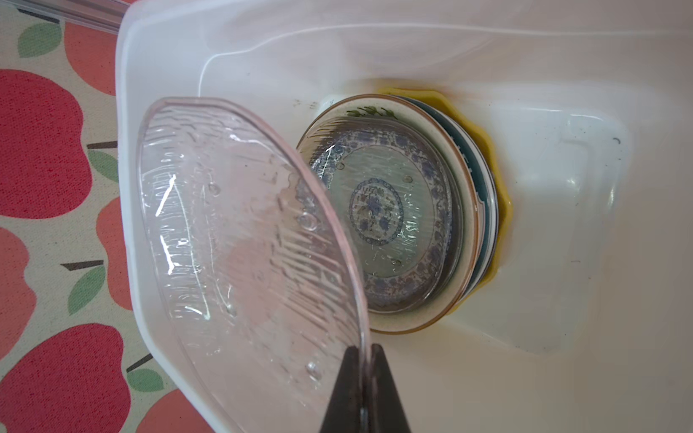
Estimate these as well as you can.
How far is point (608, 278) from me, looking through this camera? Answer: 19.4 centimetres
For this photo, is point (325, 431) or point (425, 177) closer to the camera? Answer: Point (325, 431)
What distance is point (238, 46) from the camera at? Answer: 17.9 centimetres
